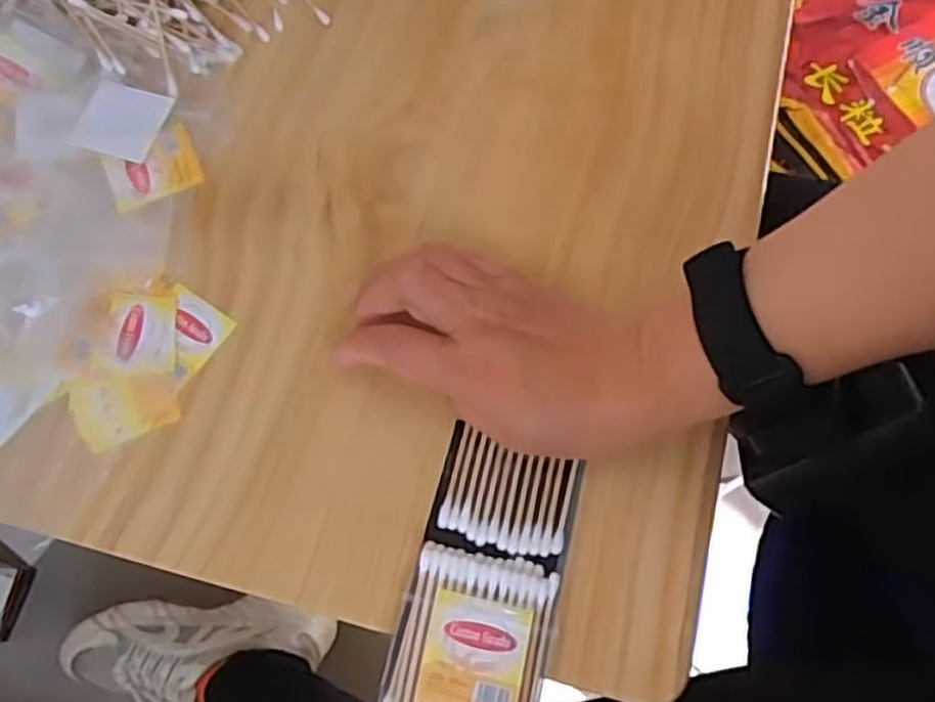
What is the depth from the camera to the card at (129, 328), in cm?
38.1
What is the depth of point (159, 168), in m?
0.393
